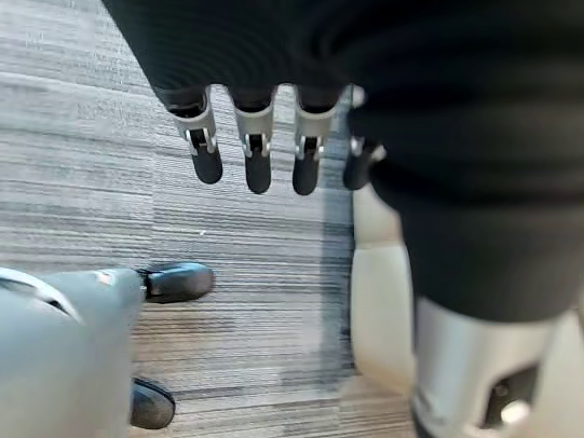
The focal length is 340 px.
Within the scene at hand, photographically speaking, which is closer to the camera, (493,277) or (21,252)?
(493,277)

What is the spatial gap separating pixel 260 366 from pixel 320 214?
0.312 metres

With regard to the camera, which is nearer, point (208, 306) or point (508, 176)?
point (508, 176)

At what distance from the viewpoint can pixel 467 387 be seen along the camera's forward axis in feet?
0.232

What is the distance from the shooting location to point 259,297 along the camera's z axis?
0.629 meters

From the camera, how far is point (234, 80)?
0.093 metres

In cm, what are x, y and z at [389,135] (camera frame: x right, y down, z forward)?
(1.9, -1.6, 6.6)

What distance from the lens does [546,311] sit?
0.059 metres

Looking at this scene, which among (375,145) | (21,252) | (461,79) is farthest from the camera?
(21,252)

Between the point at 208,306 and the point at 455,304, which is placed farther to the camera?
the point at 208,306

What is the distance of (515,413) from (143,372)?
0.616 m

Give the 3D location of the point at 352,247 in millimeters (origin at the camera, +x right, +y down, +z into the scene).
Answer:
(125, 59, 688)

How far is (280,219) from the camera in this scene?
653mm

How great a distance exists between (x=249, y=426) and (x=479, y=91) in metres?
0.689

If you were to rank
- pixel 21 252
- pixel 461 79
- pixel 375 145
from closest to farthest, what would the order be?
pixel 461 79, pixel 375 145, pixel 21 252

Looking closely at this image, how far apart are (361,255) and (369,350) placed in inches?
7.35

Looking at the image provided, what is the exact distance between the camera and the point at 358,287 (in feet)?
2.203

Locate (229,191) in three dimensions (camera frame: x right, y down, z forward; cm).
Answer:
(-11.4, -5.0, 63.4)

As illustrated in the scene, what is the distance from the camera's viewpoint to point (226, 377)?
1.970 ft

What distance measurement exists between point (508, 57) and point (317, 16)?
33mm

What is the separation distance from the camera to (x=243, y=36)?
0.077m

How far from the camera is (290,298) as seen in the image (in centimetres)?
64.4

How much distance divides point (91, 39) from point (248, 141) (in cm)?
59.2
